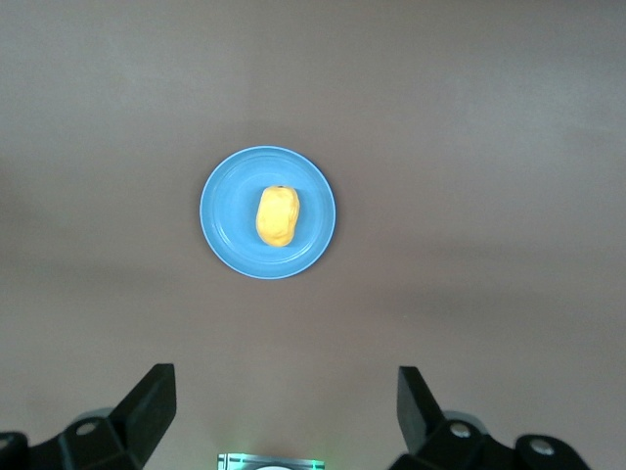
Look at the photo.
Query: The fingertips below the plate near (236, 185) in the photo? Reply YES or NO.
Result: YES
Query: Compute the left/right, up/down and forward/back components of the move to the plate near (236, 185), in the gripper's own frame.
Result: left 4.1 inches; up 3.5 inches; forward 16.3 inches
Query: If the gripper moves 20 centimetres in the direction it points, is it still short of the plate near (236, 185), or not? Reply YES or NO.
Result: YES
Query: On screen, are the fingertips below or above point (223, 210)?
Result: below
